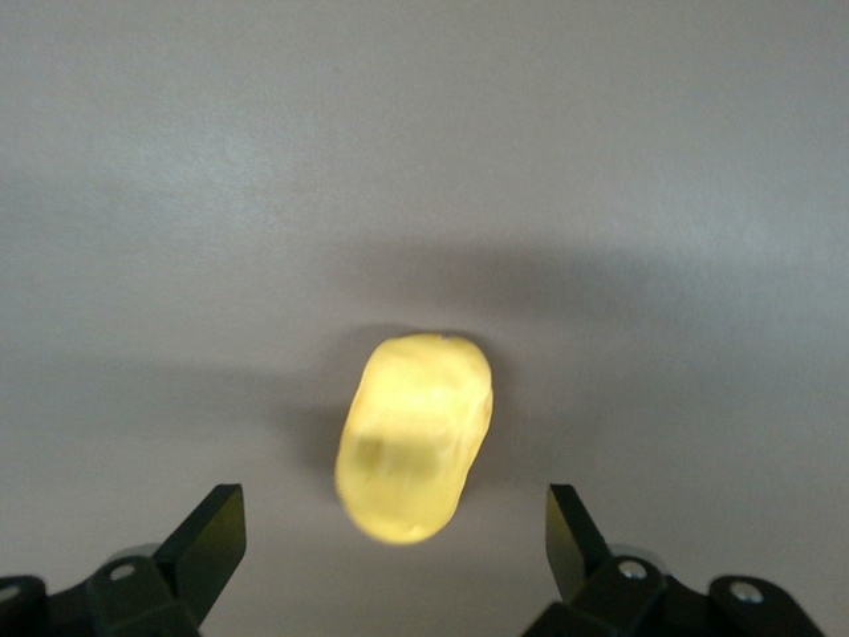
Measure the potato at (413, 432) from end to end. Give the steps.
Physical span ≈ 8.5 cm
Opposite edges: (375, 537), (449, 337)
Span in the image = √((449 - 375)² + (537 - 337)²) = 213 px
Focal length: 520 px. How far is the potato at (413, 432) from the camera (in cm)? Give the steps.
Depth = focal length × physical span / span in the image = 520 × 8.5 / 213 = 20.8 cm
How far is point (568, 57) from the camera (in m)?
0.21
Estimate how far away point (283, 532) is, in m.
0.25
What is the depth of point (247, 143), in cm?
21.4
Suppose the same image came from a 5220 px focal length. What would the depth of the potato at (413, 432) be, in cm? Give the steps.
Depth = focal length × physical span / span in the image = 5220 × 8.5 / 213 = 208.3 cm
